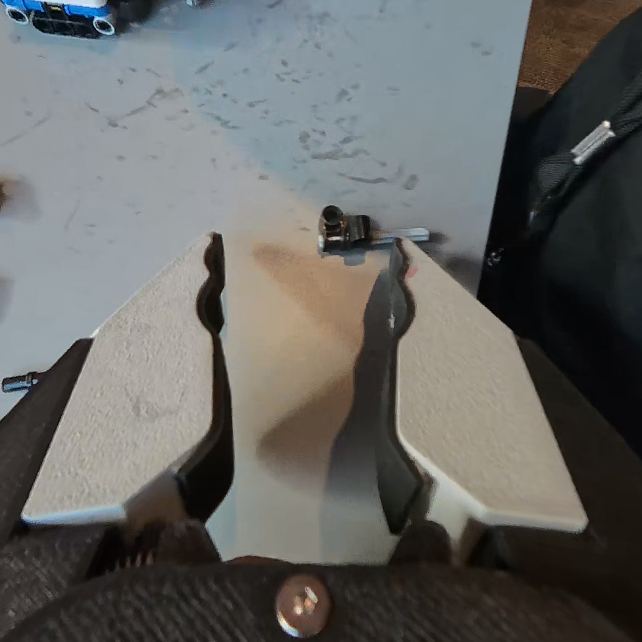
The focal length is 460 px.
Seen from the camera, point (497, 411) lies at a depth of 79 mm.
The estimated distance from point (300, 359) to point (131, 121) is 108 mm.
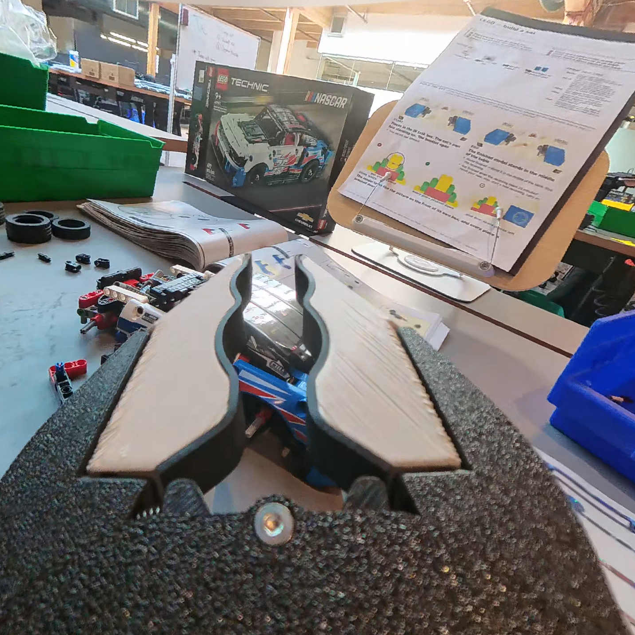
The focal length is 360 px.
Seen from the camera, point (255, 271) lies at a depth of 401 mm.
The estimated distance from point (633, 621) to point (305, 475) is 181 mm.
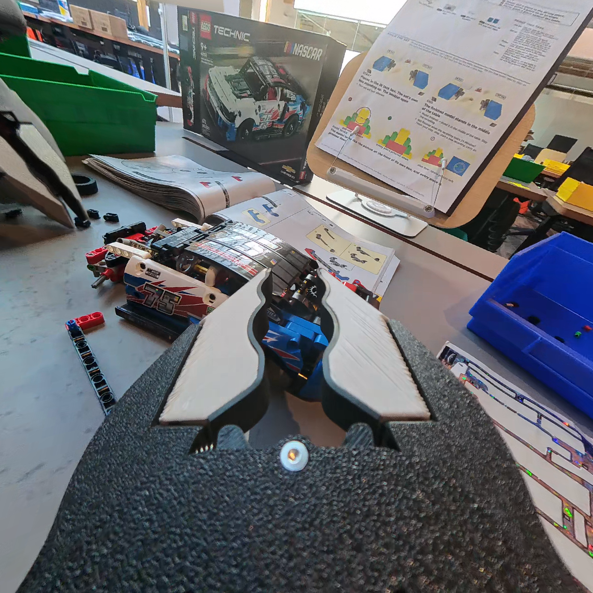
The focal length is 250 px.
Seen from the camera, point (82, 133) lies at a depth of 424 mm.
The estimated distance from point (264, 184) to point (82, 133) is 317 mm.
